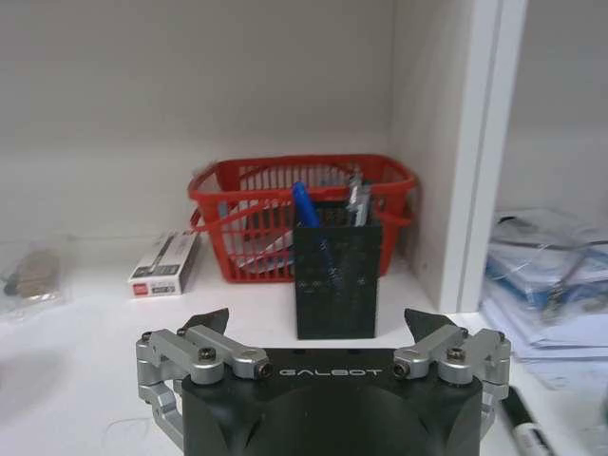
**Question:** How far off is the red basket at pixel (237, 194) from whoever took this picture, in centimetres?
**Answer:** roughly 36.9 cm

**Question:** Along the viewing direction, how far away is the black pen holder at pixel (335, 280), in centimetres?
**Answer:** roughly 31.2 cm

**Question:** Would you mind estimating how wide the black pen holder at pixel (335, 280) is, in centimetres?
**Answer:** roughly 6.9 cm

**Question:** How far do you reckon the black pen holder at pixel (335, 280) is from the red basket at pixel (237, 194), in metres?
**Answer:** roughly 0.133 m

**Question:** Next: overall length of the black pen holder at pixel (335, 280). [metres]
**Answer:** roughly 0.127 m

